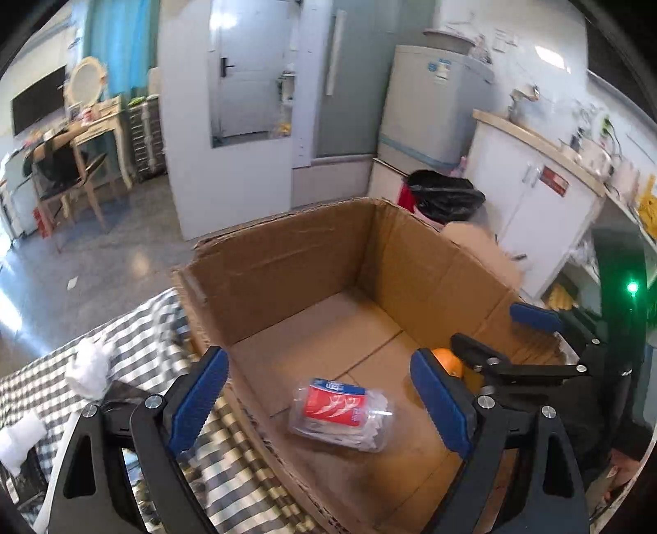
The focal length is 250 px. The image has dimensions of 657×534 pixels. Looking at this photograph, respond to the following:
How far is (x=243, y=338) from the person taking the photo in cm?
29.6

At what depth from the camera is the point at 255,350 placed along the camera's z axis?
0.29 meters

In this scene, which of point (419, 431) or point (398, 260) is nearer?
point (419, 431)

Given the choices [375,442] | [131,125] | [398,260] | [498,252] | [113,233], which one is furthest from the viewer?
[131,125]

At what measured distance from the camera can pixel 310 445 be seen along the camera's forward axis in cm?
21.8

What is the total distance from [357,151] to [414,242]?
137.2 centimetres

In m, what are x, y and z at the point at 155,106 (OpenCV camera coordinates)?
(-1.287, -1.371, 1.306)

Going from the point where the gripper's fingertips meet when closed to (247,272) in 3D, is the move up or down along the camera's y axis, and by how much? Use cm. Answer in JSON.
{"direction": "up", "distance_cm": 4.3}

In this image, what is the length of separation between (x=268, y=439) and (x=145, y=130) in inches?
88.74

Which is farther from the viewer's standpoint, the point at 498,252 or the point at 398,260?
the point at 398,260

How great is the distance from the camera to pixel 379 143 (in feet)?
4.57

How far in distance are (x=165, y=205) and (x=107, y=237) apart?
1.494 ft

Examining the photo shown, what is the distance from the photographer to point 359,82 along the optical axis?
3.461 feet

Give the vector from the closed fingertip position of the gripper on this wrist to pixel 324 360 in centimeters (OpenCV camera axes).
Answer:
(0.6, 6.0, 16.3)

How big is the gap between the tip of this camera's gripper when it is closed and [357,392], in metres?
0.10

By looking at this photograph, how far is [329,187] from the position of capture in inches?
58.50

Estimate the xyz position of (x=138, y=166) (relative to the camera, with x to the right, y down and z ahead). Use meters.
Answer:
(-1.523, -0.967, 1.569)

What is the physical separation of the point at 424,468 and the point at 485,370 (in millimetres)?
172

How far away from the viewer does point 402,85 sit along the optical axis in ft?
3.40

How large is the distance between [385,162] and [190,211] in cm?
115.6

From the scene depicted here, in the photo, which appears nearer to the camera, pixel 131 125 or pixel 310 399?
pixel 310 399

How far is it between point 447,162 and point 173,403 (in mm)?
1433

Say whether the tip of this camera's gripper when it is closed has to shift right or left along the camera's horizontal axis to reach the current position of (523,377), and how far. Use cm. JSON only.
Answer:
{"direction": "right", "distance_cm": 11.0}

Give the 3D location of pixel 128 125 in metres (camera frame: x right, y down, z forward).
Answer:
(-1.528, -1.247, 1.292)

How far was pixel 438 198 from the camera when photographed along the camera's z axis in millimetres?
968

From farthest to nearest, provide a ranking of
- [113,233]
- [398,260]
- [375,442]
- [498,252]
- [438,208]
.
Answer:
1. [113,233]
2. [438,208]
3. [398,260]
4. [498,252]
5. [375,442]

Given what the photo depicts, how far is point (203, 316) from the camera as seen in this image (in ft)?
0.58
